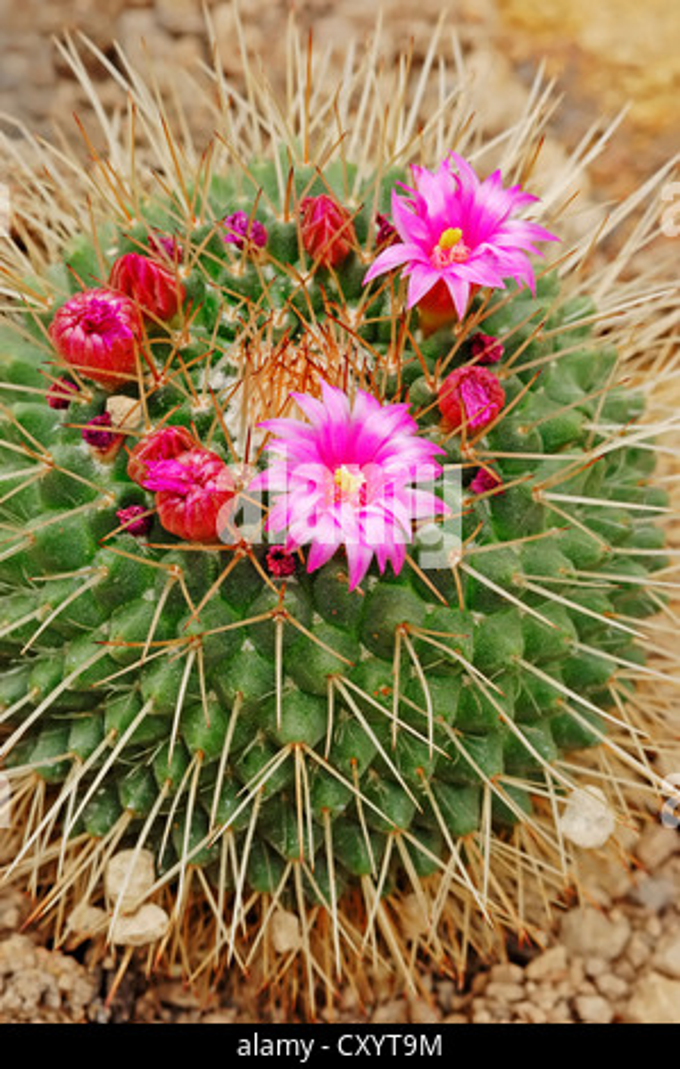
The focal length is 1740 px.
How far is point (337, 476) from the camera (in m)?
0.18
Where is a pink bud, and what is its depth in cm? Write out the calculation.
Position in the image: (98, 335)
Edges: (76, 294), (123, 383)
Size in pixels = sqrt((123 - 76)**2 + (383 - 294)**2) = 101 px
Real size ~ 1.1 cm
Distance from the camera = focal length * real size / size in pixels = 1740 * 1.1 / 101 = 19.0 cm
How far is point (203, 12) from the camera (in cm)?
32.2
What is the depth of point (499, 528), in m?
0.20
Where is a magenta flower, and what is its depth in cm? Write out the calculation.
Position in the image: (349, 481)
Edges: (303, 394), (396, 572)
Size in pixels = sqrt((396 - 303)**2 + (572 - 394)**2) = 201 px
Real size ~ 2.1 cm
Distance from the camera = focal length * real size / size in pixels = 1740 * 2.1 / 201 = 18.2 cm
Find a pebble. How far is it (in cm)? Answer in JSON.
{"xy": [594, 933], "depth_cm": 24.2}
